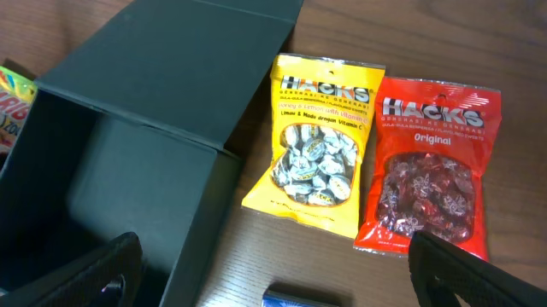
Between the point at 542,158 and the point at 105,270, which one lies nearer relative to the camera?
the point at 105,270

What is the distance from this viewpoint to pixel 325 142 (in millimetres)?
264

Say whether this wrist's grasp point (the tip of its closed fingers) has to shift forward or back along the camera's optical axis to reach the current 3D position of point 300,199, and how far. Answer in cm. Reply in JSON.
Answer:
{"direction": "forward", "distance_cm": 16.7}

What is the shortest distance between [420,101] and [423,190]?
0.274ft

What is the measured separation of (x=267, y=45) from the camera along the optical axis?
294 millimetres

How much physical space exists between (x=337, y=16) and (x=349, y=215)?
0.217 m

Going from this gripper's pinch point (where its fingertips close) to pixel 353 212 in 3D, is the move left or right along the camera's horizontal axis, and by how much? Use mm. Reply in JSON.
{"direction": "right", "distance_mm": 77}

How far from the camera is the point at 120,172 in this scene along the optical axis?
321 mm

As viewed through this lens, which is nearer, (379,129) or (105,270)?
(105,270)

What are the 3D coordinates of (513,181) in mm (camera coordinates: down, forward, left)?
(28, 258, -228)

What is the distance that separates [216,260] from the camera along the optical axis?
29.2 centimetres

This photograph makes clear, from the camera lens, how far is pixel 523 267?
0.247 meters

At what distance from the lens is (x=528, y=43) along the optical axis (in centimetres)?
27.3

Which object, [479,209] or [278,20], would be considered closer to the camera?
[479,209]

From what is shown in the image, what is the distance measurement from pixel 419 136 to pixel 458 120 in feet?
0.128

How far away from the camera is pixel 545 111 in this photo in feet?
0.860

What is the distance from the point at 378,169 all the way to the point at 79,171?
13.22 inches

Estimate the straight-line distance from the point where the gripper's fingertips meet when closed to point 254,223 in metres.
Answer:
0.201

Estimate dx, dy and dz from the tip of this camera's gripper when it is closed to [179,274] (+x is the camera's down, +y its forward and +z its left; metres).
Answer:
(0.066, 0.132, 0.074)

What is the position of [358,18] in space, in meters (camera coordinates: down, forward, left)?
(-0.148, 0.304, -0.097)

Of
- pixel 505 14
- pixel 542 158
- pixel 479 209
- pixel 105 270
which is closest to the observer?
pixel 105 270

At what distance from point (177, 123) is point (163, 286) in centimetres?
18.1

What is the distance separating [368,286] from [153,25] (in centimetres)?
35.9

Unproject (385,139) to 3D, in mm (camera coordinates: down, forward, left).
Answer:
(-12, 261, -108)

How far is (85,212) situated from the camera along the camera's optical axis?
0.320 metres

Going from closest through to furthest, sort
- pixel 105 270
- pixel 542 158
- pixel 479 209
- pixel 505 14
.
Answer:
pixel 105 270 → pixel 479 209 → pixel 542 158 → pixel 505 14

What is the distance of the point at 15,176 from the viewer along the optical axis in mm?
264
